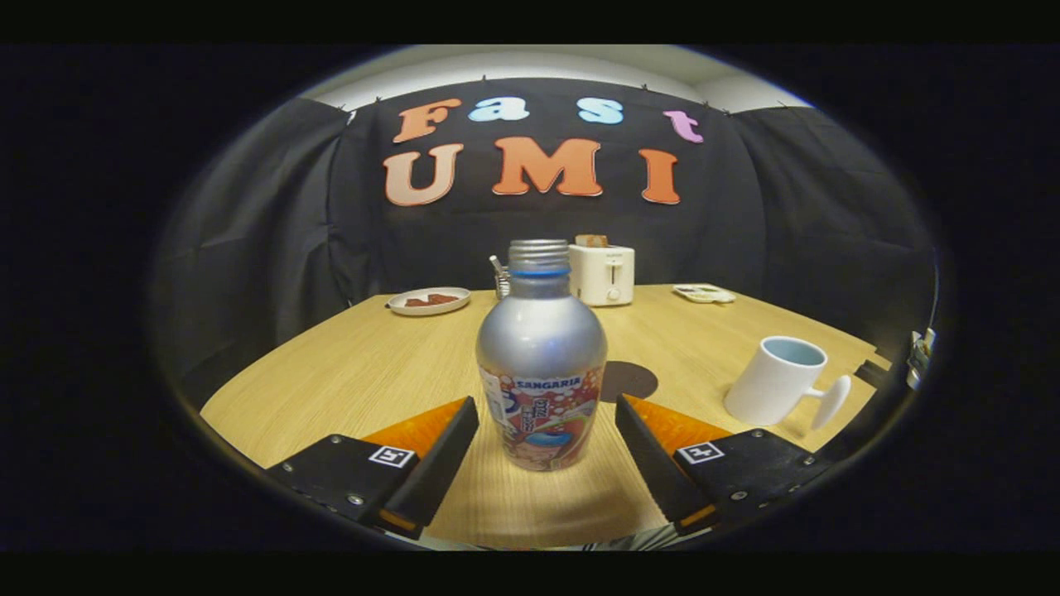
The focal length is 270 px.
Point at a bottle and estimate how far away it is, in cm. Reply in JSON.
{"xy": [541, 364], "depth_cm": 11.3}
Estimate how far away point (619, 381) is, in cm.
26.3
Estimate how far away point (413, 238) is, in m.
0.716
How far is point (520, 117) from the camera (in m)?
0.606
